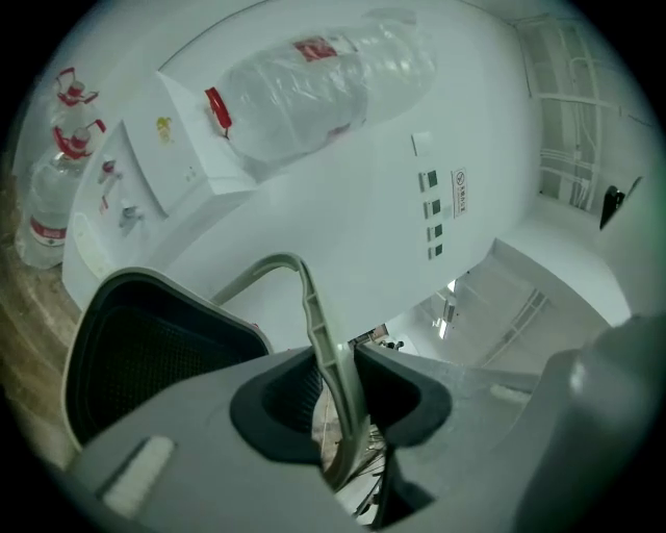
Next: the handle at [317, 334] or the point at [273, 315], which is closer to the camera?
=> The handle at [317, 334]
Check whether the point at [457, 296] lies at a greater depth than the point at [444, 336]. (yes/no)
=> No
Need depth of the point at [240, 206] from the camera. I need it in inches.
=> 17.7 inches
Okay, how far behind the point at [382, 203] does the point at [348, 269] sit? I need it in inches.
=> 4.7 inches
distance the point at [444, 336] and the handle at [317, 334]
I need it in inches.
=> 224.2 inches
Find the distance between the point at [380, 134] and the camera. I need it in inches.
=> 16.9 inches
